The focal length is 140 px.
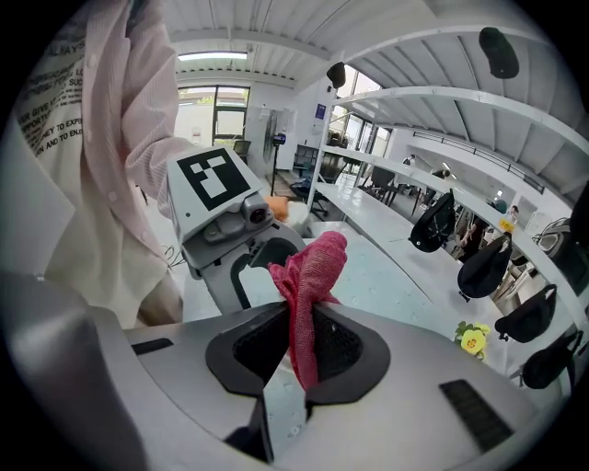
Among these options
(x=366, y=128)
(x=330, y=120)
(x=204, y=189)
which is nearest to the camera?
(x=204, y=189)

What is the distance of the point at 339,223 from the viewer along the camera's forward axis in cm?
181.2

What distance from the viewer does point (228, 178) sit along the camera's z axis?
10.3 centimetres

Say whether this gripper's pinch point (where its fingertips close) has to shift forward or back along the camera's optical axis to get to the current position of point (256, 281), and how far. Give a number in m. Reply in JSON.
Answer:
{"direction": "forward", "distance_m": 0.235}

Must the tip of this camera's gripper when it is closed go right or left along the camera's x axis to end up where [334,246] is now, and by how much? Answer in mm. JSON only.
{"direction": "right", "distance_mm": 35}

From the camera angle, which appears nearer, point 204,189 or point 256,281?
point 204,189

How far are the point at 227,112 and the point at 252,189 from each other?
4.471 meters

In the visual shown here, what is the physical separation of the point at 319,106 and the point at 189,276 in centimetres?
507.9

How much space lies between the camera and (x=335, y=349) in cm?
7.1

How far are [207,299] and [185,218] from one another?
0.307 meters

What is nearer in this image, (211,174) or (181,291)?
(211,174)

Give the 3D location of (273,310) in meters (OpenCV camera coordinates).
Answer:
(-0.018, 0.052, 0.087)

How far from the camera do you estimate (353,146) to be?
469.4cm

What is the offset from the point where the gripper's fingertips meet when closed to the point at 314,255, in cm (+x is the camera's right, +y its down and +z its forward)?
(1.8, -3.6, 0.1)

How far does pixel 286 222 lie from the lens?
1.304 m

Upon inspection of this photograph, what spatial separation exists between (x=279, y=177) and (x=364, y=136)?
155.82 inches

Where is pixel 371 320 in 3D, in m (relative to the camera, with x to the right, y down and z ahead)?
(0.041, 0.050, 0.068)

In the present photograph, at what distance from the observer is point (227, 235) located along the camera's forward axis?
10.5 centimetres

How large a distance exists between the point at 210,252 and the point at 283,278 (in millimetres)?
63

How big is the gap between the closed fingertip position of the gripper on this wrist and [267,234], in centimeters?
7.2

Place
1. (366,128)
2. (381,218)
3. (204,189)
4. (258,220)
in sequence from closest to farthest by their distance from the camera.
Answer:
(204,189)
(258,220)
(381,218)
(366,128)

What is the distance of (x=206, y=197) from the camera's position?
0.292ft

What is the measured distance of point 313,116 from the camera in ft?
11.246

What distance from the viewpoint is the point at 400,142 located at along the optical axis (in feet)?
13.285

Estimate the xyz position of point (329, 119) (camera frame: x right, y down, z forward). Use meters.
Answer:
(0.265, -1.044, 1.041)

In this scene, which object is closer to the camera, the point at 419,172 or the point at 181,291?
the point at 181,291

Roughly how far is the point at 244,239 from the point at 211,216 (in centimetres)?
4.0
